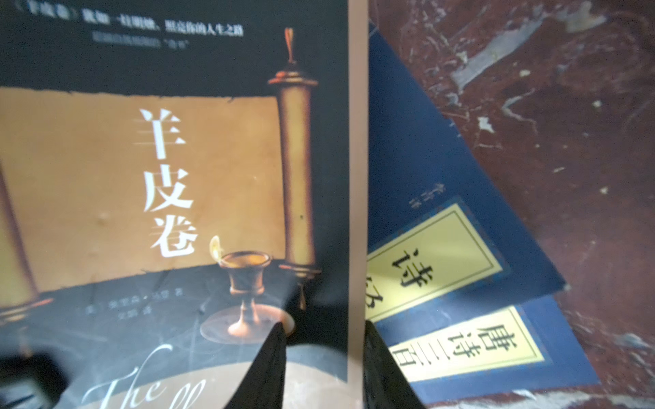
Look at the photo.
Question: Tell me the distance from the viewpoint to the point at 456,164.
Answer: 92 mm

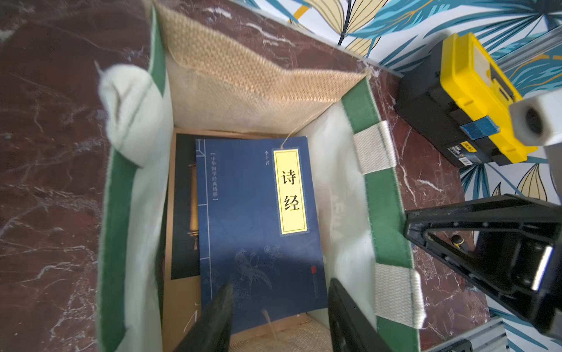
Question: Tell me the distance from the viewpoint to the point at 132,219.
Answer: 108 mm

